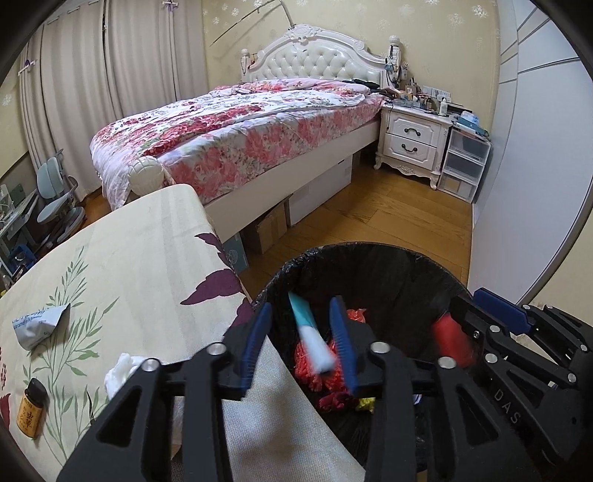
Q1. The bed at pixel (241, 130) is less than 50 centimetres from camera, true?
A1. no

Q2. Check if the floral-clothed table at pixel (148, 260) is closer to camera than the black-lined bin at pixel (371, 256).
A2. yes

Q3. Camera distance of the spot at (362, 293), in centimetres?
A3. roughly 30.0 centimetres

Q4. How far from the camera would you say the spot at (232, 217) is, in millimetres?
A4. roughly 766 millimetres

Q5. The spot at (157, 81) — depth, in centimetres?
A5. roughly 177.3 centimetres

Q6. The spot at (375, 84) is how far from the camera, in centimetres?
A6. roughly 138.7 centimetres

